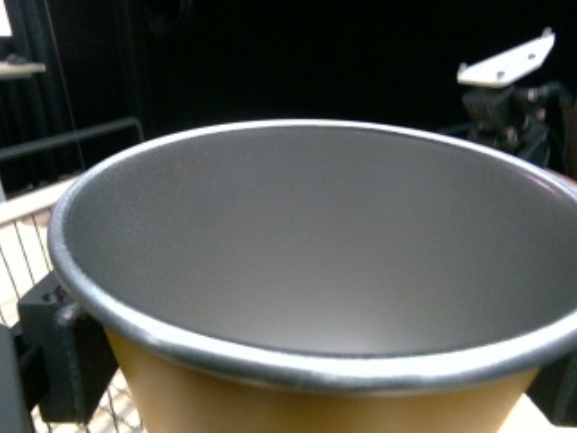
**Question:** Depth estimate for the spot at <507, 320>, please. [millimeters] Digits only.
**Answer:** 65

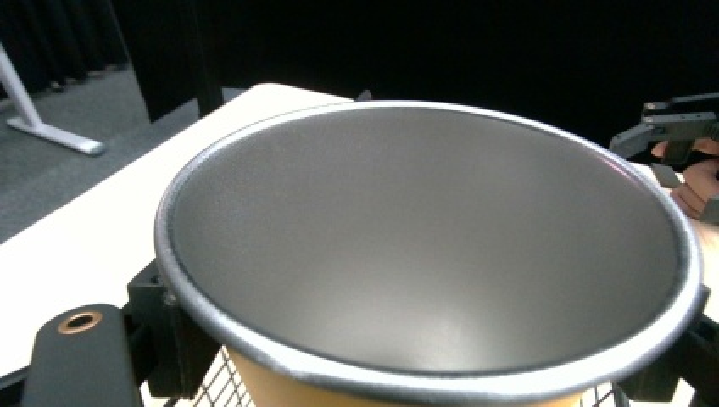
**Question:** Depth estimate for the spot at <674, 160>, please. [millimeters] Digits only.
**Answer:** 329

